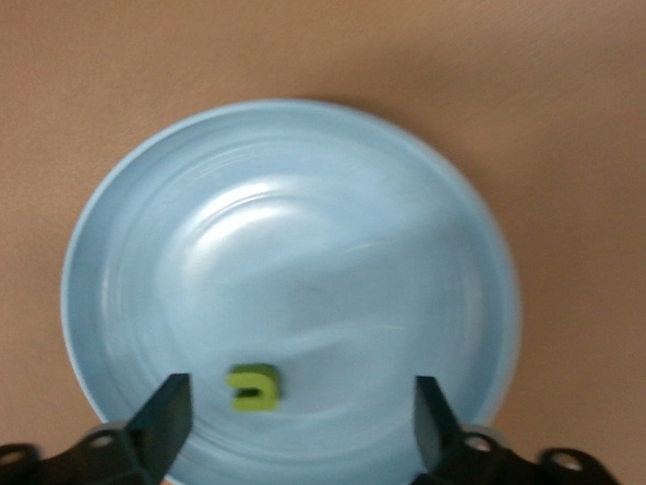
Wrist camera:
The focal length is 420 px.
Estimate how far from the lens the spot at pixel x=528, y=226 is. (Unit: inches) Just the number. 7.8
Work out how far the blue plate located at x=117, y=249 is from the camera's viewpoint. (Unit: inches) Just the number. 7.7
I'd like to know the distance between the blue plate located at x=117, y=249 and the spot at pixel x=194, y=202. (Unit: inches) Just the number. 1.7
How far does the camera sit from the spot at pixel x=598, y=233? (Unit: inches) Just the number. 7.8
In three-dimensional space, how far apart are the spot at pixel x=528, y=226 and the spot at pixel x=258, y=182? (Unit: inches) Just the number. 5.0
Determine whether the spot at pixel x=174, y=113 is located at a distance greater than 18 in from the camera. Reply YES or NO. NO
